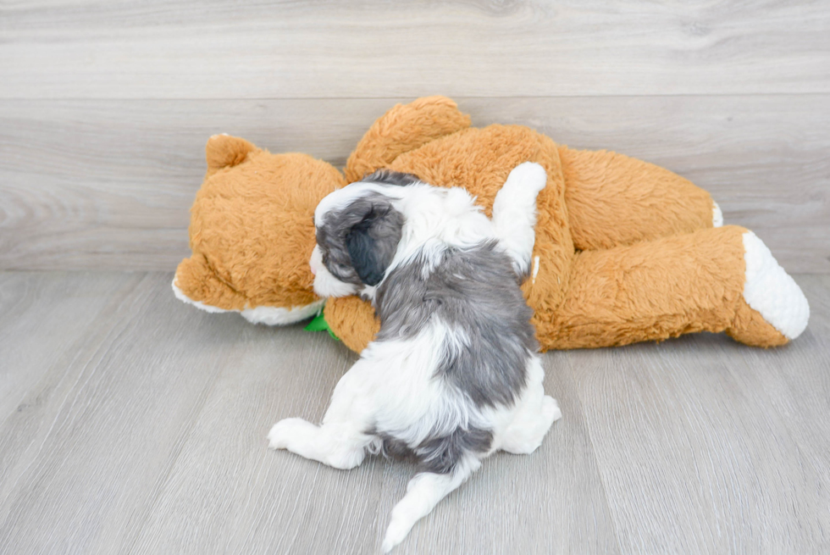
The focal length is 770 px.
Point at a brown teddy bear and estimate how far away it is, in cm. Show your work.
Position in the image: (579, 249)
Opposite edges: (193, 208), (782, 269)
Apparent size = sqrt((782 - 193)**2 + (269 - 208)**2) = 592 px
Physical size ~ 48.0 cm
Distance from the camera = focal length * physical size / apparent size = 770 * 48.0 / 592 = 62.4 cm
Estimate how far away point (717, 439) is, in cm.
55.8
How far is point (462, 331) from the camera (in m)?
0.515
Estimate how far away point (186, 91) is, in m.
0.680
